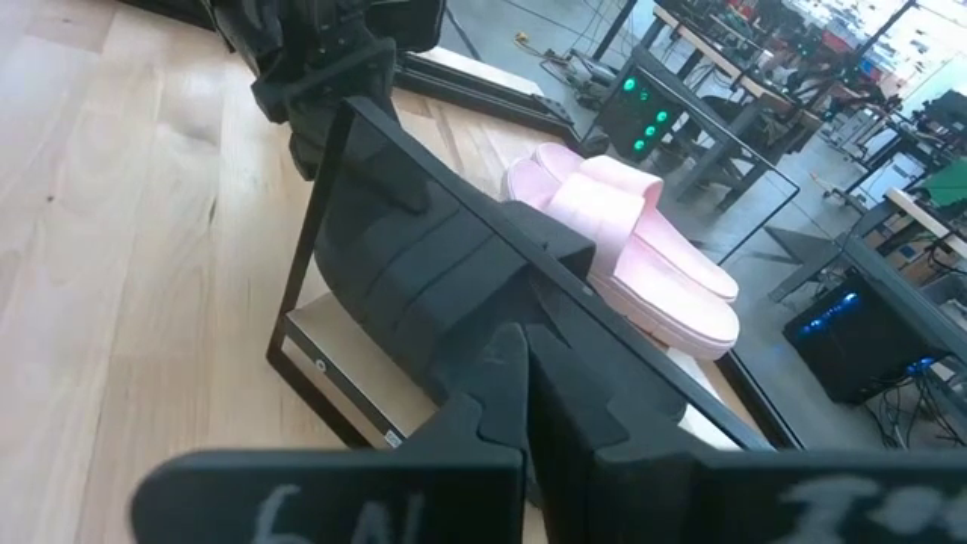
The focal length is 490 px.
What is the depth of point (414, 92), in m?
0.64
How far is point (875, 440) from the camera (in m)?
2.36
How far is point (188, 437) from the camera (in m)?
0.24
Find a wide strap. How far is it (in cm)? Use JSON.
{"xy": [596, 209], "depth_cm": 40.6}
